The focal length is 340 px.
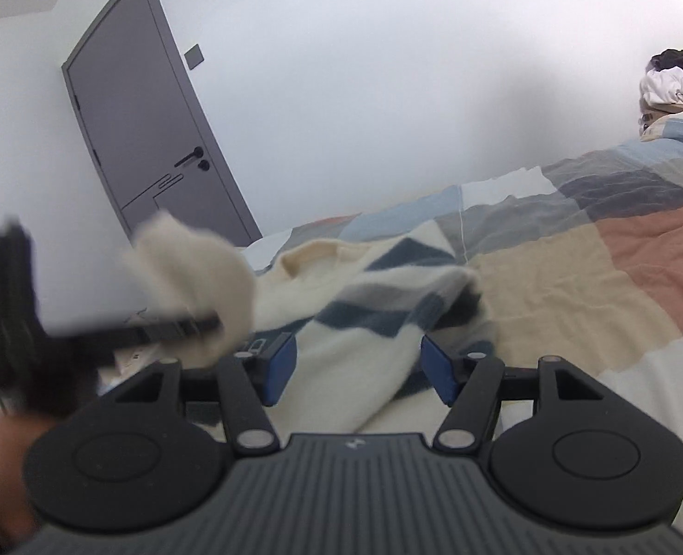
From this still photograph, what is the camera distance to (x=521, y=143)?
969mm

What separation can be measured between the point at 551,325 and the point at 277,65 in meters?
1.206

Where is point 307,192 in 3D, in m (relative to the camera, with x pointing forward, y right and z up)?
(1.305, -0.132, 0.326)

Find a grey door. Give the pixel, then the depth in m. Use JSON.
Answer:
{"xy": [143, 148], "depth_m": 1.438}

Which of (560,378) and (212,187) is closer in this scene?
(560,378)

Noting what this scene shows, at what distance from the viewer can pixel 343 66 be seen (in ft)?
3.315

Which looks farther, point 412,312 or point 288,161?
point 288,161

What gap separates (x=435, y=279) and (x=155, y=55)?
5.259 feet

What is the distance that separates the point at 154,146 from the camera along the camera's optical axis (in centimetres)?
141.3

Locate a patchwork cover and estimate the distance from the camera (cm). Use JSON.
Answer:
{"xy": [582, 268], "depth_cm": 30.6}

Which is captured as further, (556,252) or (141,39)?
(141,39)

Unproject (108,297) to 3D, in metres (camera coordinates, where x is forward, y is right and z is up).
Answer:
(1.623, -1.302, -0.127)

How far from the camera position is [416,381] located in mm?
273

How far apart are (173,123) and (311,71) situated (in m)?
0.711

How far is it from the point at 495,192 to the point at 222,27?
3.907 ft

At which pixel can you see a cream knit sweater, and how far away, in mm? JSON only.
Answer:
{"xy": [351, 314], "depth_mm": 342}

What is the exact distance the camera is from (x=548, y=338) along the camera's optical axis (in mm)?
261

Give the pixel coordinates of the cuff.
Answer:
[195,268]

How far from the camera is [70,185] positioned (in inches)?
57.77

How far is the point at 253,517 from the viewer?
0.133 ft

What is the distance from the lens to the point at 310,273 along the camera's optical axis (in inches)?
21.69
